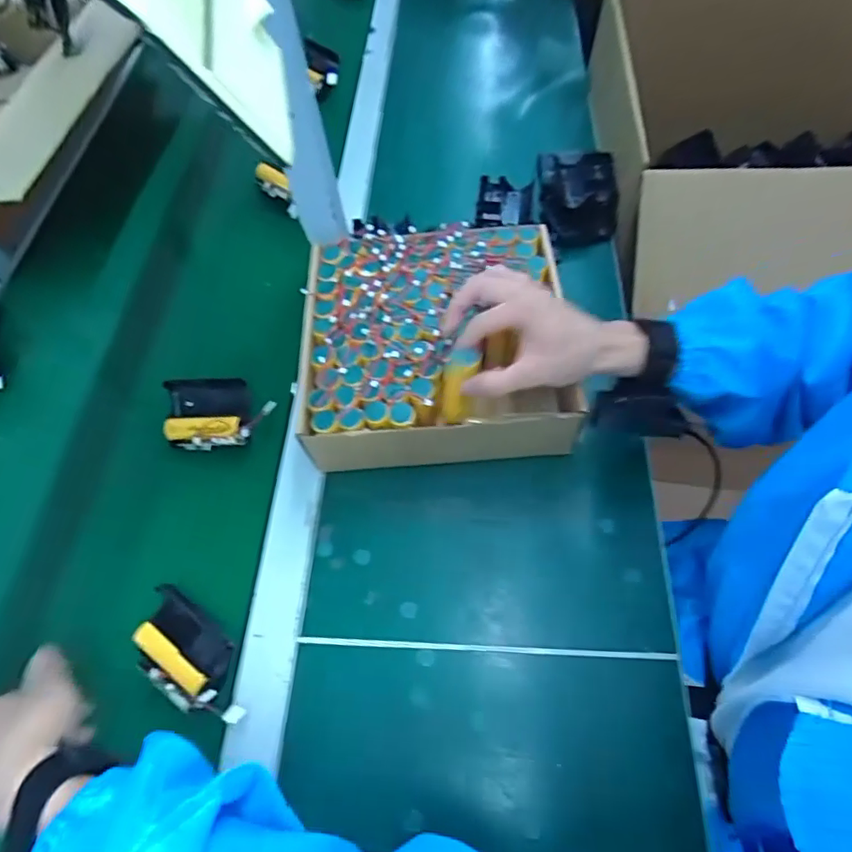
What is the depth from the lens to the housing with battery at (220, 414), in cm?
53.1
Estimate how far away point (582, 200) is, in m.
0.642
